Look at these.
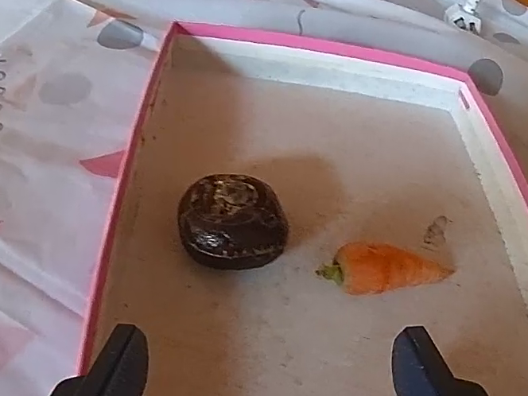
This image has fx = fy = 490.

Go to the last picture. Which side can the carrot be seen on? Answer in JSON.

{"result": "right"}

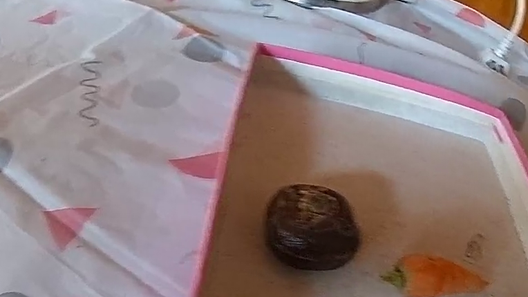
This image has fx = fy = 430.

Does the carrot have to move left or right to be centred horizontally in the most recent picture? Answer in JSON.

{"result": "left"}

